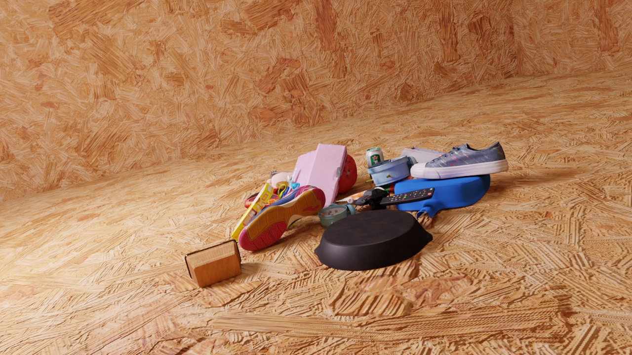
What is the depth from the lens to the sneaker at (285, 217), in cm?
110.4
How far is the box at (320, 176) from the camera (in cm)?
128.2
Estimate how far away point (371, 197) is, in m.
1.096
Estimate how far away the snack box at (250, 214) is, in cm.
115.9
